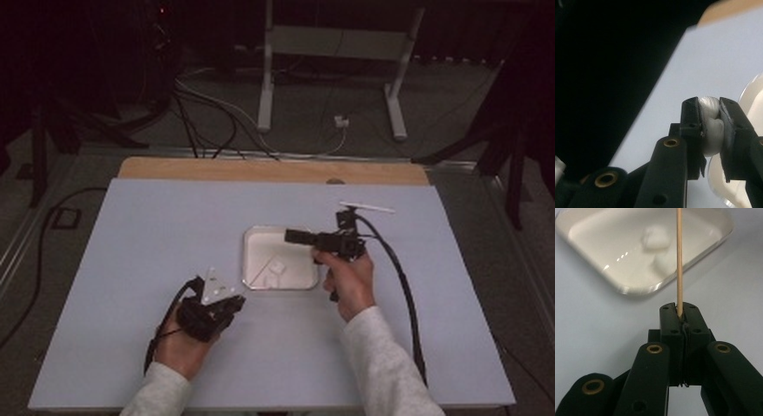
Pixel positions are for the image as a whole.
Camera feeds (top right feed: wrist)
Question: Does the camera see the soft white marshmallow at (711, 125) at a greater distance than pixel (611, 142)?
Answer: No.

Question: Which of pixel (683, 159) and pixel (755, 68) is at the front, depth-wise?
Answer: Pretty sure it's pixel (683, 159).

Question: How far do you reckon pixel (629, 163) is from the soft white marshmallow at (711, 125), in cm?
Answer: Around 37.7 centimeters, point to point.

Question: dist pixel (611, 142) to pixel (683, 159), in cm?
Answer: Around 85.2 centimeters, point to point.

